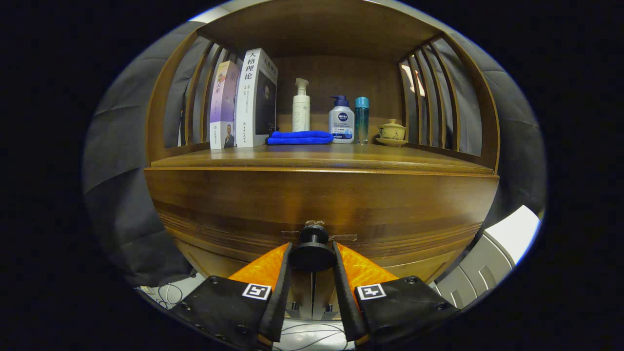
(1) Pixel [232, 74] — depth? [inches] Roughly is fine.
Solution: 9 in
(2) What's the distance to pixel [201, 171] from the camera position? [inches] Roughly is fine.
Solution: 6 in
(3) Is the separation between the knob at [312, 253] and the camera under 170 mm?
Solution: yes
